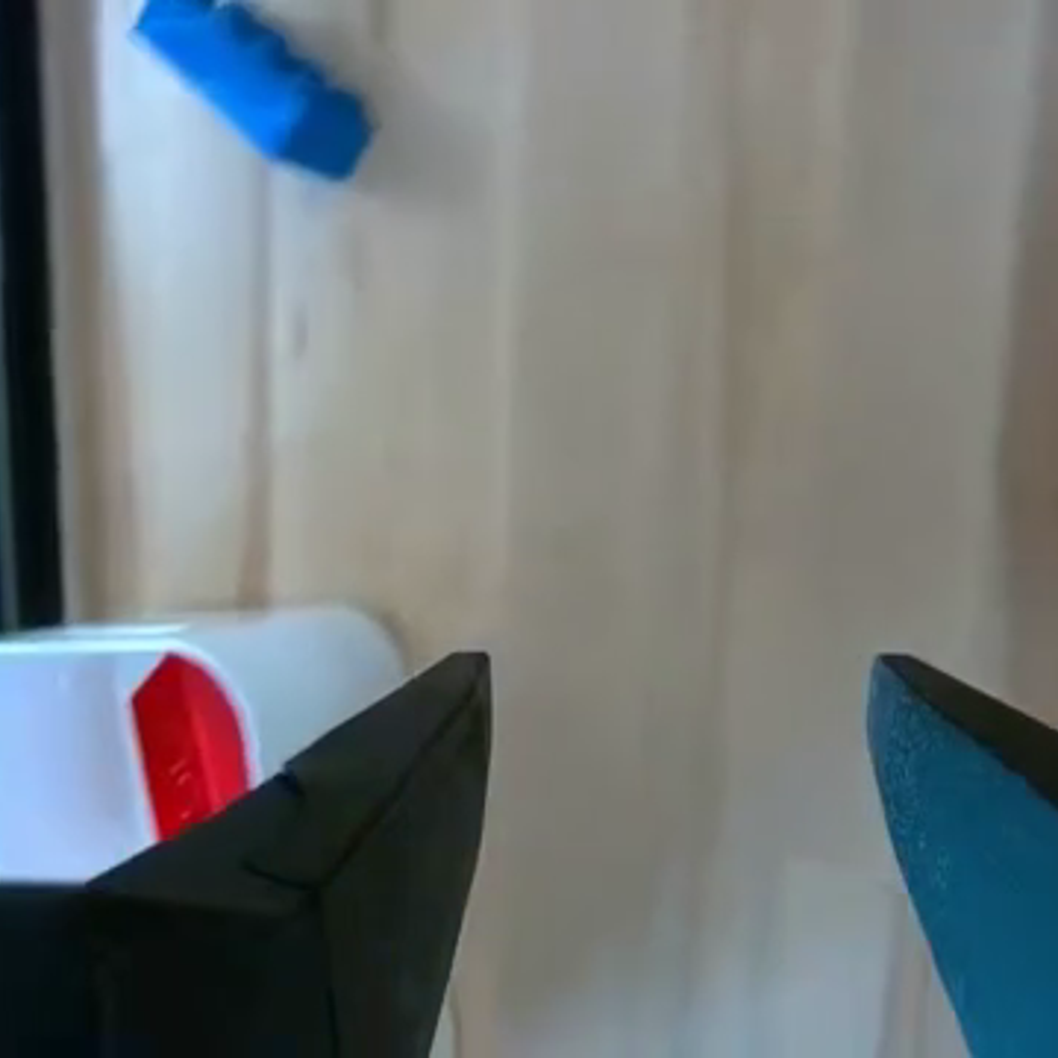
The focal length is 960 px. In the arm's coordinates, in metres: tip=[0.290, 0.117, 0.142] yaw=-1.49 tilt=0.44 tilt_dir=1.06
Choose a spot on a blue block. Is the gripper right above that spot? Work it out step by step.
Blue block: pixel (298, 116)
Spot straight below the gripper: (867, 547)
Error right in the picture ≈ -0.148 m
Error up in the picture ≈ 0.119 m
Picture right, in the arm's axes = (cos(yaw), sin(yaw)) = (cos(-1.49), sin(-1.49)) = (0.081, -0.997)
Picture up, in the arm's axes = (-sin(yaw), cos(yaw)) = (0.997, 0.081)
Move = error right * picture right + error up * picture up = -0.148 * (0.081, -0.997) + 0.119 * (0.997, 0.081) = (0.107, 0.157) m
New position = tip + move = (0.290, 0.117) + (0.107, 0.157) = (0.397, 0.274) m
Length of the move = sqrt(0.107^2 + 0.157^2) = 0.190 m
Lined up (within 0.02 m)? 0.190 >= 0.02, so no
